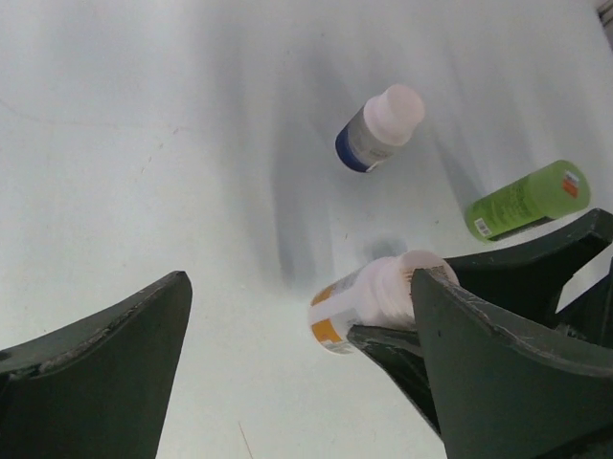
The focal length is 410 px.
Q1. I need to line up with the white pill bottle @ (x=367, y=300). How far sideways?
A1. It's 3.6 cm to the right.

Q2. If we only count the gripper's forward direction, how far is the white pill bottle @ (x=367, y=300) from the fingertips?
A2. 3.4 cm more.

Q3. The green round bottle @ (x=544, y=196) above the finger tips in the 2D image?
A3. Yes.

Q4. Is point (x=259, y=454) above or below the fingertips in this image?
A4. In the image, point (x=259, y=454) is below the fingertips.

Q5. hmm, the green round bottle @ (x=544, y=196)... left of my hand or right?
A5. That's right.

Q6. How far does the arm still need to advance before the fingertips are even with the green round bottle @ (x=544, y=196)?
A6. Around 17.7 cm to go.

